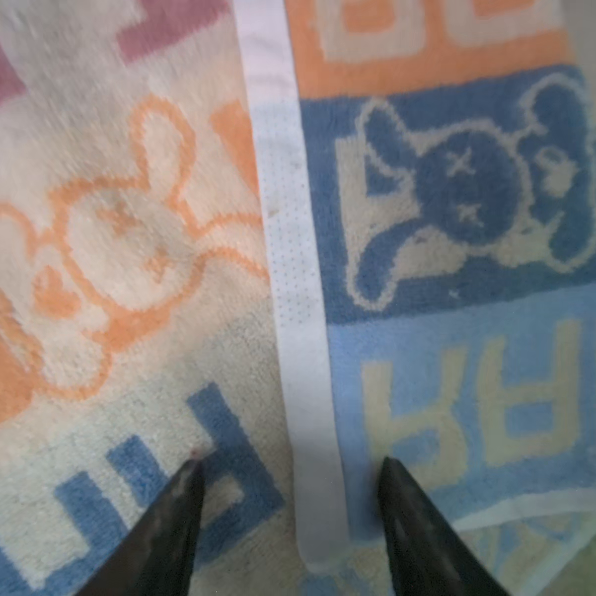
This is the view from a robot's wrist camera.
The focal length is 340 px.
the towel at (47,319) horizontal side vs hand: left
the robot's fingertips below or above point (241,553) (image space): above
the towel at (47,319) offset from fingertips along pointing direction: 16 mm
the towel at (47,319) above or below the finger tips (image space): above
